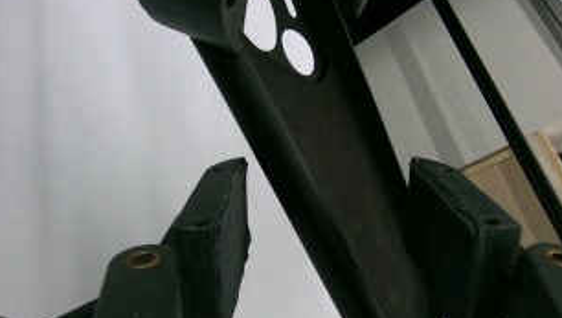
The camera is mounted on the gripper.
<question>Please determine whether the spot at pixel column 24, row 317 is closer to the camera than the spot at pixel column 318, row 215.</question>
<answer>no</answer>
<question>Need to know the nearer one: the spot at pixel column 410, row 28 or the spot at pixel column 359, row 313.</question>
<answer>spot at pixel column 359, row 313</answer>
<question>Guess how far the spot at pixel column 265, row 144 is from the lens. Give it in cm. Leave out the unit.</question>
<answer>9.7</answer>
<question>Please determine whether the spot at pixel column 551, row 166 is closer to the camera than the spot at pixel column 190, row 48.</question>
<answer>no</answer>
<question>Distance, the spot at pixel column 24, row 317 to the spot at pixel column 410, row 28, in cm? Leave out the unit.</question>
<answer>169.9</answer>
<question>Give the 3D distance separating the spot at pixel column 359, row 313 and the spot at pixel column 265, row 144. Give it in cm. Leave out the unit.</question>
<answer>5.0</answer>
